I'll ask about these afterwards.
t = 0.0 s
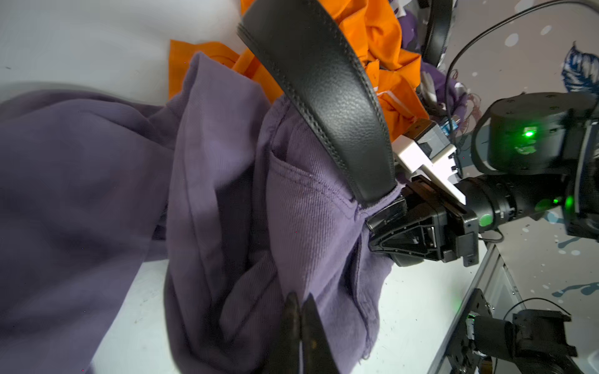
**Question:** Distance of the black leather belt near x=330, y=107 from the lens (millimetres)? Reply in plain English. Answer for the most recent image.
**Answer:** Depth: 84 millimetres.

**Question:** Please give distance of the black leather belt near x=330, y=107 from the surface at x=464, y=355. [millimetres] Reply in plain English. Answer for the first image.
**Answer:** It comes to 552 millimetres.

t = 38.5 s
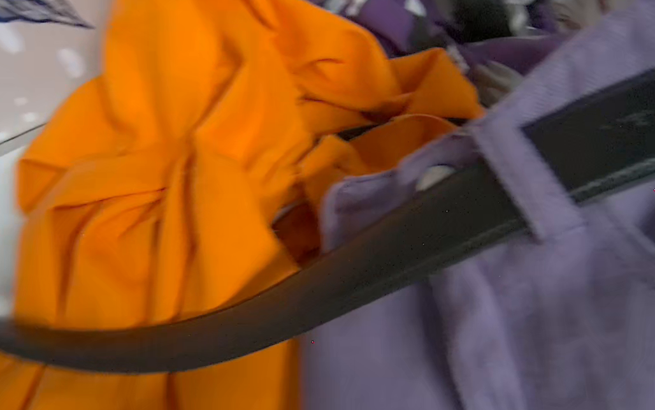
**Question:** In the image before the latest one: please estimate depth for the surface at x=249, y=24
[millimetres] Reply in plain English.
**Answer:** Somewhere near 82 millimetres.

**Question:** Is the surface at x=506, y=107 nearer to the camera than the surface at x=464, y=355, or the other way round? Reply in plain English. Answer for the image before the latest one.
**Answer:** It looks like the surface at x=506, y=107 is nearer.

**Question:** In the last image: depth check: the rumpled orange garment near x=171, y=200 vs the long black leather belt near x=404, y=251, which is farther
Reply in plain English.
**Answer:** The rumpled orange garment, by depth.

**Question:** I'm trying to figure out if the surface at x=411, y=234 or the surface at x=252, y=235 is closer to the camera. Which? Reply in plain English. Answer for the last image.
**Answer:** The surface at x=411, y=234 sits closer.

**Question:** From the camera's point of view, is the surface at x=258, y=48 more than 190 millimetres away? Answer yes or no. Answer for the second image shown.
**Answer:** yes

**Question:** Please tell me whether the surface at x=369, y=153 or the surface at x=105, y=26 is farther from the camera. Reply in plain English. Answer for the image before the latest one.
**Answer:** Probably the surface at x=105, y=26.

